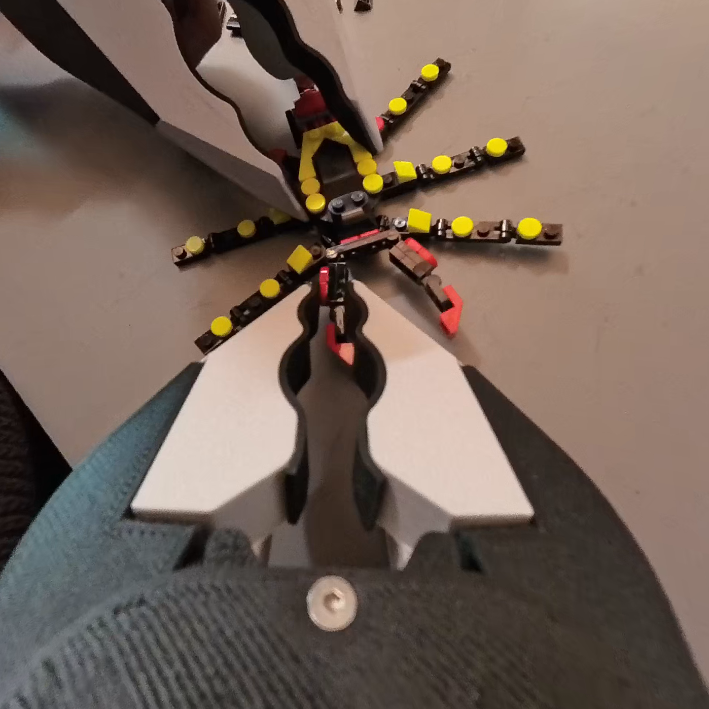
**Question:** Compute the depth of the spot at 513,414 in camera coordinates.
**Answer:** Approximately 8.5 centimeters.

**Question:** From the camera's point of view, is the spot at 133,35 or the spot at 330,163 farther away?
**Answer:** The spot at 330,163.

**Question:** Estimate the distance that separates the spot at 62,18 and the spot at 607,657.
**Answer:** Approximately 18.4 centimeters.

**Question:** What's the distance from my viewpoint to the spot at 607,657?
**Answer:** Approximately 5.0 centimeters.

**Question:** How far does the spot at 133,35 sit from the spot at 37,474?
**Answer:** Approximately 16.6 centimeters.

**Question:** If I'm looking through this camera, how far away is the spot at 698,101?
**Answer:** Approximately 17.4 centimeters.

